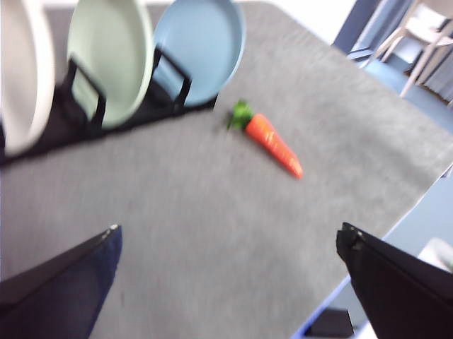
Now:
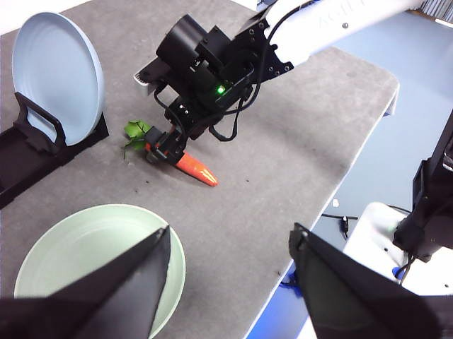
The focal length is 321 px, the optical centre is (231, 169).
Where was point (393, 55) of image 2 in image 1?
hidden
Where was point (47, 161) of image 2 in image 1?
[165, 109]
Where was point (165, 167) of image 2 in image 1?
[259, 149]
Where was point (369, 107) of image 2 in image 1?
[437, 160]
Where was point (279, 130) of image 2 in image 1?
[357, 152]
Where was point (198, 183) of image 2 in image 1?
[285, 170]
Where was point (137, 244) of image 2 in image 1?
on the gripper
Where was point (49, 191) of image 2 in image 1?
[160, 135]
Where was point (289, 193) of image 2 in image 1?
[363, 206]
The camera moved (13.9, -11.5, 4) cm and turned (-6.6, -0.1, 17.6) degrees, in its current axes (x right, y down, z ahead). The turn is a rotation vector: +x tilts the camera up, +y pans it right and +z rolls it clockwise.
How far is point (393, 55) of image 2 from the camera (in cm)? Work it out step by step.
In image 1: hidden, so can't triangulate
Estimated depth: about 222.1 cm
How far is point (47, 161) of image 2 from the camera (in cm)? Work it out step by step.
In image 1: (165, 109)
Lens distortion: small
Without the rotation = (165, 109) rotated by (6.6, 0.1, -17.6) degrees = (143, 94)
Shift in x = 143 - 47 = 96 px
Pixels from centre = 143 - 231 = -88 px
Depth = (focal length * move right - pixels from centre * move ahead) / shift = (321 * 13.9 - (-88) * 4) / 96 = (4461.9 - (-352)) / 96 = 4813.9 / 96 = 50.1 cm
